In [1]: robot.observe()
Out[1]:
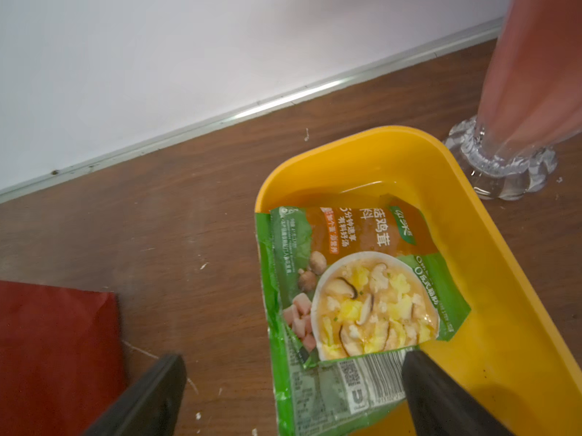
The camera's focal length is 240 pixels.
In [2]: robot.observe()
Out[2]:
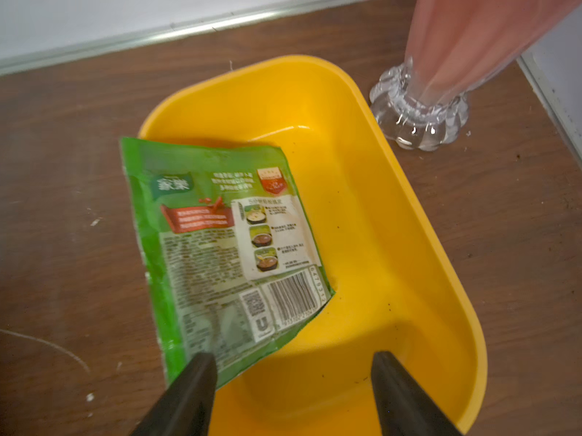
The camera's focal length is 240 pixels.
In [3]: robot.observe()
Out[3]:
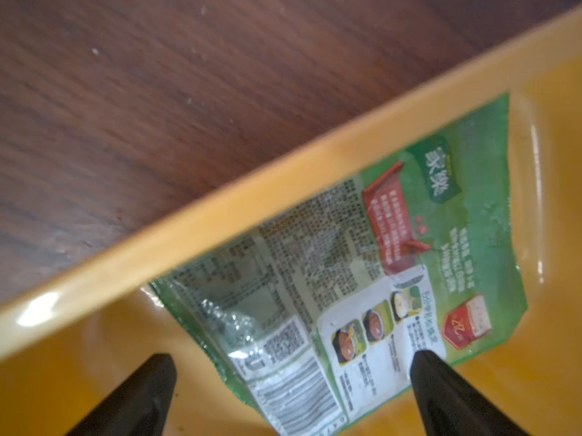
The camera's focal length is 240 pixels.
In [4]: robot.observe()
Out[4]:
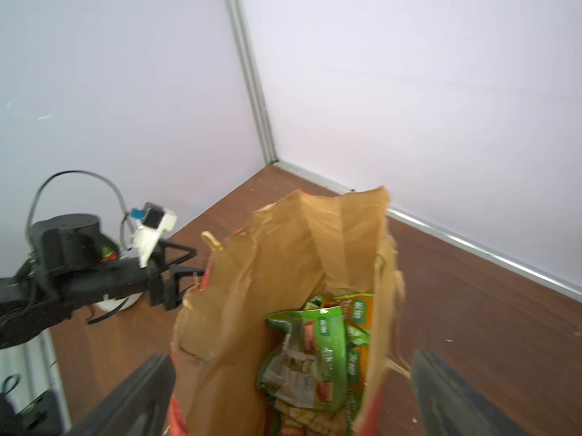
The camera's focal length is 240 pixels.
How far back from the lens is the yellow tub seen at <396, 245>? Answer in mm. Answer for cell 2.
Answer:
I'd estimate 191 mm.
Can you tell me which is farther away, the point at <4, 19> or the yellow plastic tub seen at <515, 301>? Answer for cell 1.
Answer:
That's the point at <4, 19>.
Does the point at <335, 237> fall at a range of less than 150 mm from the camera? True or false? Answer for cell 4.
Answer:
false
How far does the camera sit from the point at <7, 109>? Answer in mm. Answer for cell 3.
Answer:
72 mm, roughly.
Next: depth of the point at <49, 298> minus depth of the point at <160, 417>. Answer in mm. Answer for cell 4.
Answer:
The gap is 228 mm.
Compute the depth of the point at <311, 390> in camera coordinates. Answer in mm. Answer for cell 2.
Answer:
Estimated at 182 mm.
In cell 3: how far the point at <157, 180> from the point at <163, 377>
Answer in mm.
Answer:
I'd say 69 mm.
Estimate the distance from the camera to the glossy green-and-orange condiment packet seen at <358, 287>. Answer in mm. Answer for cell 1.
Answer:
181 mm.
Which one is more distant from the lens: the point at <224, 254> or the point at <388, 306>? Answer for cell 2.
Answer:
My answer is the point at <388, 306>.
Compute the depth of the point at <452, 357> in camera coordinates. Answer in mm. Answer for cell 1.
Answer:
Estimated at 196 mm.
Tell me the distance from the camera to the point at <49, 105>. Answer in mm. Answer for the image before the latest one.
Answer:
About 74 mm from the camera.
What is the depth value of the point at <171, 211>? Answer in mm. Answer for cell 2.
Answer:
Roughly 146 mm from the viewpoint.
